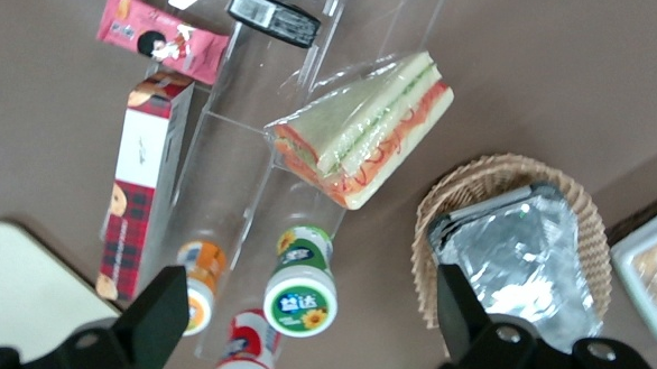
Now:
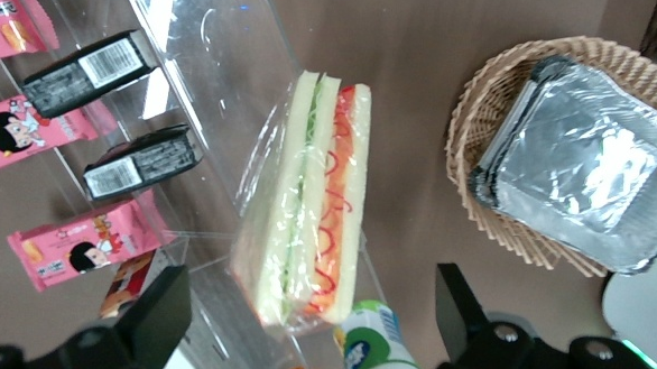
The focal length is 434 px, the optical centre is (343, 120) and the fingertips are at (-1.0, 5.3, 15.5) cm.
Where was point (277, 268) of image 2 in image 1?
[345, 143]
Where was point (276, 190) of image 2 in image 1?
[371, 102]
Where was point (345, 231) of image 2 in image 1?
[389, 161]
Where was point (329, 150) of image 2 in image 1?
[411, 108]
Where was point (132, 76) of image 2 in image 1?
out of view
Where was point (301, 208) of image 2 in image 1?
[378, 125]
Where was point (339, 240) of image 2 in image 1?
[384, 161]
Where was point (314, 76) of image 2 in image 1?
[430, 60]
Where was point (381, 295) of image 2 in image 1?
[332, 236]
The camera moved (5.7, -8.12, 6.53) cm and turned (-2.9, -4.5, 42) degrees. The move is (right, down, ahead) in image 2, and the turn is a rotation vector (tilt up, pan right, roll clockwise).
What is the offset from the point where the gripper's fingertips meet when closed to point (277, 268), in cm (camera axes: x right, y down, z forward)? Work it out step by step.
Match in image 1: (345, 143)
Lens distortion: small
Corrected for the turn = (345, 143) rotated by (2.9, 4.5, -42) degrees = (383, 104)
Disparity in y = 104 − 268 = -164 px
Pixels from centre = 104 − 120 = -16 px
Depth = (focal length × move down − pixels from centre × move ahead) ÷ disparity = (434 × (-8.12) − (-16) × 6.53) ÷ (-164) = (-3524.08 − (-104.48)) ÷ (-164) = -3419.6 ÷ (-164) = 20.9 cm
Right of the camera = (x − centre x) × depth ÷ focal length = (277 − 343) × 20.9 ÷ 434 = -3.2 cm
Down from the camera = (y − centre y) × depth ÷ focal length = (268 − 120) × 20.9 ÷ 434 = 7.1 cm
Offset = (right, down, depth) − fingertips = (-3.2, 7.1, 20.9) − (-1.0, 5.3, 15.5) = (-2.2, 1.8, 5.4) cm
If I closed now, would that point be between the fingertips? no
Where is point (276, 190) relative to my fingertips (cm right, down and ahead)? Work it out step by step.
Match in image 1: (371, 102)
Lens distortion: small
Corrected for the turn = (371, 102) rotated by (2.9, 4.5, -42) degrees = (375, 55)
Disparity in y = 55 − 190 = -135 px
Pixels from centre = 55 − 120 = -65 px
Depth = (focal length × move down − pixels from centre × move ahead) ÷ disparity = (434 × (-8.12) − (-65) × 6.53) ÷ (-135) = (-3524.08 − (-424.45)) ÷ (-135) = -3099.63 ÷ (-135) = 23.0 cm
Right of the camera = (x − centre x) × depth ÷ focal length = (276 − 343) × 23.0 ÷ 434 = -3.6 cm
Down from the camera = (y − centre y) × depth ÷ focal length = (190 − 120) × 23.0 ÷ 434 = 3.7 cm
Offset = (right, down, depth) − fingertips = (-3.6, 3.7, 23.0) − (-1.0, 5.3, 15.5) = (-2.6, -1.6, 7.5) cm
If I closed now, would that point be between the fingertips? no
